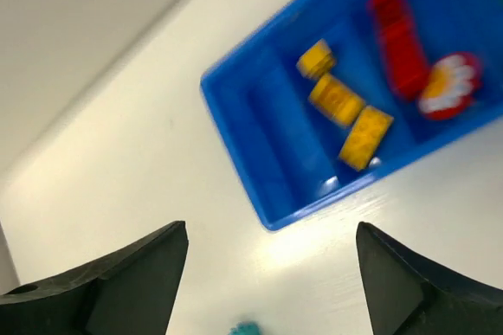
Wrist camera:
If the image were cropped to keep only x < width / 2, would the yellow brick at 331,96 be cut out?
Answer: Yes
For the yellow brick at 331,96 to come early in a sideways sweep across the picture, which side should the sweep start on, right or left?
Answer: Right
